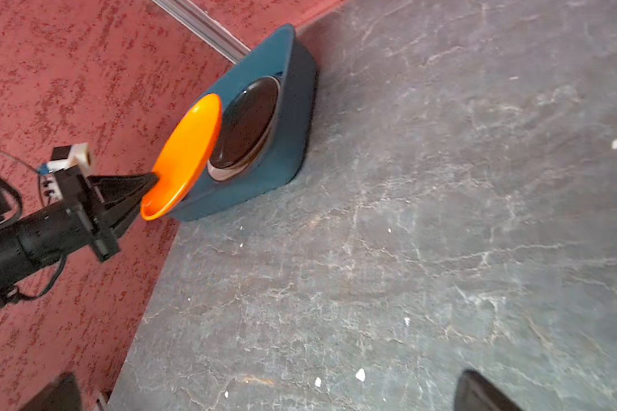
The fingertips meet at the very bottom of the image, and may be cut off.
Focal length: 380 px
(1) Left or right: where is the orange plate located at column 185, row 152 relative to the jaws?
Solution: left
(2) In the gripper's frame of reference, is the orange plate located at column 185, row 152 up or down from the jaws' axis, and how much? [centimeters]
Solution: down by 8.5 cm
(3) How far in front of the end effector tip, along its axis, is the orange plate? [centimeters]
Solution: 34.6 cm
